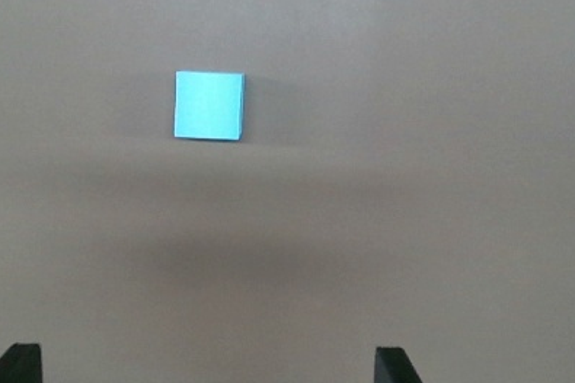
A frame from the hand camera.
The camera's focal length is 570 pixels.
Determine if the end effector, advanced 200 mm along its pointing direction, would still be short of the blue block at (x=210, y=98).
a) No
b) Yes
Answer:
b
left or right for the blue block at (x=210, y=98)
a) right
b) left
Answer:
b
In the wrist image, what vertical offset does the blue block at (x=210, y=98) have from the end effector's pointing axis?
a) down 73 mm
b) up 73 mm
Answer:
b
